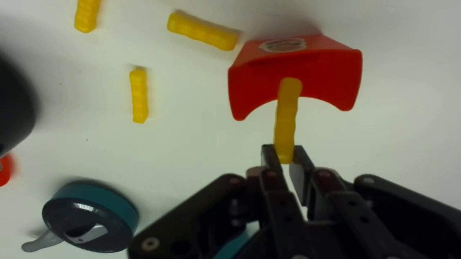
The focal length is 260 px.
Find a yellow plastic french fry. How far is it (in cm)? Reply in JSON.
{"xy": [286, 115], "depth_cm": 15.7}
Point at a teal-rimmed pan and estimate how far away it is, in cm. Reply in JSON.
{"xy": [90, 216], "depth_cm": 31.2}
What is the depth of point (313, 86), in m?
0.16
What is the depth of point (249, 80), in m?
0.16
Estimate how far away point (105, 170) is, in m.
0.31
